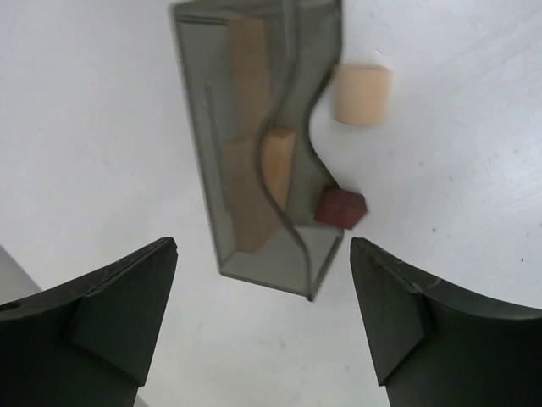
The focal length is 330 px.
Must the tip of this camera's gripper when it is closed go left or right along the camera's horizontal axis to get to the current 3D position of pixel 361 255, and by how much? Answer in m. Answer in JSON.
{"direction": "right", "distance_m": 0.040}

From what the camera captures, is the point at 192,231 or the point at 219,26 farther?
the point at 192,231

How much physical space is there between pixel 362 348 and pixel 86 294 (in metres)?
0.266

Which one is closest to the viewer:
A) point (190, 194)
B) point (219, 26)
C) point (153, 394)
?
point (219, 26)

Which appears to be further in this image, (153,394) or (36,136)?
(153,394)

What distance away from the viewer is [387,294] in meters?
0.099

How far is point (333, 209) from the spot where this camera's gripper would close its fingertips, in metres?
0.084

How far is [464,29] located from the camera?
17.4 centimetres

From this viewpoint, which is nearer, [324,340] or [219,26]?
[219,26]

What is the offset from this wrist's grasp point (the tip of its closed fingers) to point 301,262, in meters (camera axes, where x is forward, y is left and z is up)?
(0.126, -0.029, -0.029)

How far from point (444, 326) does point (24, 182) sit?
420 mm

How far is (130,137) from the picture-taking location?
11.00 inches

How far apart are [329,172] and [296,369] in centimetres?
21.5

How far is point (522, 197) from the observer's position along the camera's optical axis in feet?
0.652

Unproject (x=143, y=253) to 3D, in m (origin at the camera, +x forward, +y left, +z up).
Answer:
(0.121, 0.048, -0.016)

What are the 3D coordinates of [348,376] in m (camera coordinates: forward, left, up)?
(0.315, -0.072, -0.160)

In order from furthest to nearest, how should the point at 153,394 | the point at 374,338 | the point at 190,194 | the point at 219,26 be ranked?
the point at 153,394 → the point at 190,194 → the point at 219,26 → the point at 374,338

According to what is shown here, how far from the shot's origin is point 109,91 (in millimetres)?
266

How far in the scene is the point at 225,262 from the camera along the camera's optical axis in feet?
0.995

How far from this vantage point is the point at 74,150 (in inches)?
12.10

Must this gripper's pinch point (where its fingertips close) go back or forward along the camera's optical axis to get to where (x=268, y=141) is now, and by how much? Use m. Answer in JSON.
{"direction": "forward", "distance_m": 0.085}

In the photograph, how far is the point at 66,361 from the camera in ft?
0.238

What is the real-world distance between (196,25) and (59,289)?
196mm

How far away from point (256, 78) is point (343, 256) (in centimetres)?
14.6

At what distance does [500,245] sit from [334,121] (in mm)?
136

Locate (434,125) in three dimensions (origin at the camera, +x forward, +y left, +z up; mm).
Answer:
(198, -97, 50)

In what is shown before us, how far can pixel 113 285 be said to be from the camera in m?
0.093
